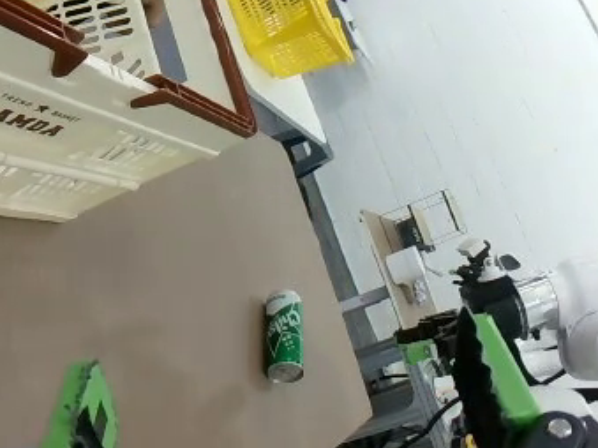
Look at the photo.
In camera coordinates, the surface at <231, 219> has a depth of 95 cm.
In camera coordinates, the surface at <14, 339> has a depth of 45 cm.
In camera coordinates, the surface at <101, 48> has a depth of 56 cm.
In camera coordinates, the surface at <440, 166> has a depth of 448 cm.
